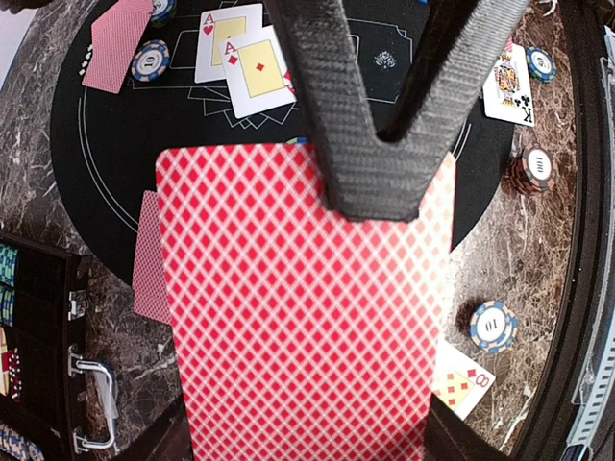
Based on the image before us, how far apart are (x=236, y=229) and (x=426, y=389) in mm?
59

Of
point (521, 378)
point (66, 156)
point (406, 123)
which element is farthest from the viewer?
point (66, 156)

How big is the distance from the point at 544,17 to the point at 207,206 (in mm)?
437

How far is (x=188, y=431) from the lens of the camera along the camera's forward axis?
0.07 m

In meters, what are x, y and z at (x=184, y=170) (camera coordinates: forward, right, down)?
(0.065, -0.024, -0.013)

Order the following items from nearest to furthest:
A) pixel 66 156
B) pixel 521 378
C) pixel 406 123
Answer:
pixel 406 123 → pixel 521 378 → pixel 66 156

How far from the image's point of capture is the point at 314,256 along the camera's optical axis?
0.07 meters

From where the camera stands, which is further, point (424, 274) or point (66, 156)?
point (66, 156)

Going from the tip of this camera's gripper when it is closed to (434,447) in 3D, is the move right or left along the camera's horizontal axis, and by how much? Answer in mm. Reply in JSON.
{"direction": "right", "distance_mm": 33}

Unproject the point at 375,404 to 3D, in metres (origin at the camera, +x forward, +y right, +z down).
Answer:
(0.071, 0.019, 0.042)

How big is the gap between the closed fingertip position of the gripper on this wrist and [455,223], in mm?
210

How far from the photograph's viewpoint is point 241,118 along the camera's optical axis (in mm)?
264

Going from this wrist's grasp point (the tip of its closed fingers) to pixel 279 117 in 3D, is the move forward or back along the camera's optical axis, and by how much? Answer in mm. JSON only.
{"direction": "forward", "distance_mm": 170}

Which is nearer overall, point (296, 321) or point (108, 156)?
point (296, 321)

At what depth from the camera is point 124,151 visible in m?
0.27

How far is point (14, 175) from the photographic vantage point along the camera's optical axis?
28.1cm

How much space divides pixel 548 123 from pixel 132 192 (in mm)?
402

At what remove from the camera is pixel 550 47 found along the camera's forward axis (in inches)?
9.95

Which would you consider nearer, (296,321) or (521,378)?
(296,321)

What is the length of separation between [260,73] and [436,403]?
275 mm

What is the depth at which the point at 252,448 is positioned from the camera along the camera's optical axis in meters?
0.07

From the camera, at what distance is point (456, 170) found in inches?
9.90

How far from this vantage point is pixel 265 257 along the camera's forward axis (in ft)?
0.22

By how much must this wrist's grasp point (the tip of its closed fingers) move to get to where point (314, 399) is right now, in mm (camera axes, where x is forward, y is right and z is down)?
(-20, 1, -14)

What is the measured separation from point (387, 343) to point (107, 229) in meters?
0.28

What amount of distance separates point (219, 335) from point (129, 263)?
0.762 ft

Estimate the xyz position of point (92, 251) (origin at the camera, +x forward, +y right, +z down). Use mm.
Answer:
(267, -193, 18)
